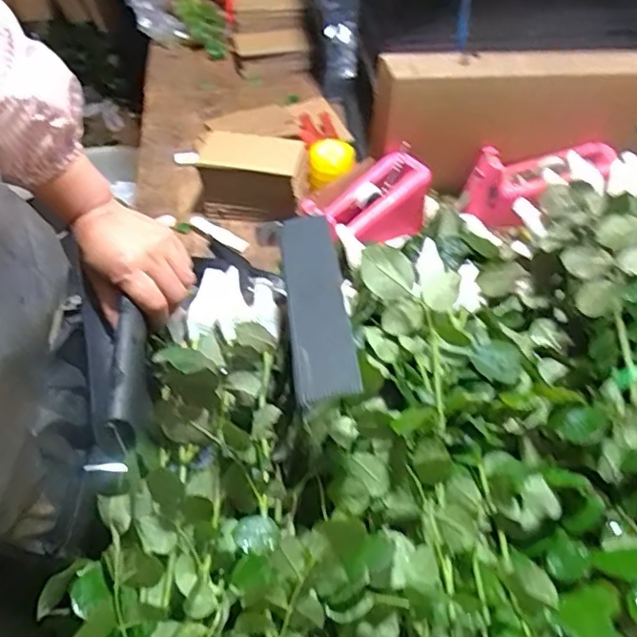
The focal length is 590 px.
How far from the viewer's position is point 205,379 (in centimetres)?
53.5

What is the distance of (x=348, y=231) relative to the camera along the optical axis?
75.6 centimetres

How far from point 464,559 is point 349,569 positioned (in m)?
0.104

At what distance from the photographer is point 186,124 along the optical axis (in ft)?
3.482

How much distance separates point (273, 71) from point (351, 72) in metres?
0.166

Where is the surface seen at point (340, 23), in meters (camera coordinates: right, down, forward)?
(0.039, -0.516, 1.030)

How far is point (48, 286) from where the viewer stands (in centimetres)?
30.1

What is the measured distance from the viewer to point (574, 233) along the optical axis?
0.708 m

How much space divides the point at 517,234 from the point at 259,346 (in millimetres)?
461

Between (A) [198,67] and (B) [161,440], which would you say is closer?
(B) [161,440]

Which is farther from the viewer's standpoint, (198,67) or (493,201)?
(198,67)

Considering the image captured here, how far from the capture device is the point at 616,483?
1.723 ft

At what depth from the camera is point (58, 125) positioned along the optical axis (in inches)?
19.75

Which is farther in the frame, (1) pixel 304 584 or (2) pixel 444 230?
(2) pixel 444 230

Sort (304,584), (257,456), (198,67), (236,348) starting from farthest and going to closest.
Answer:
(198,67)
(236,348)
(257,456)
(304,584)

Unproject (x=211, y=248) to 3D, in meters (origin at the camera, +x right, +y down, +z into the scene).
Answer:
(-0.152, -0.100, 0.836)

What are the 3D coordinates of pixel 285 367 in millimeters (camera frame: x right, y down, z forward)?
(-30, 45, 544)

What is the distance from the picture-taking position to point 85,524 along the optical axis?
1.550 feet

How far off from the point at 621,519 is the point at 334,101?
2.821 ft

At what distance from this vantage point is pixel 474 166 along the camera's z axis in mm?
841

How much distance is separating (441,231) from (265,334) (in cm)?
36.5

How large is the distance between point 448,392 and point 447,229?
0.296 m

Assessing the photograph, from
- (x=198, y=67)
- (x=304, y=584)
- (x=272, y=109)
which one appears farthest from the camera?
(x=198, y=67)
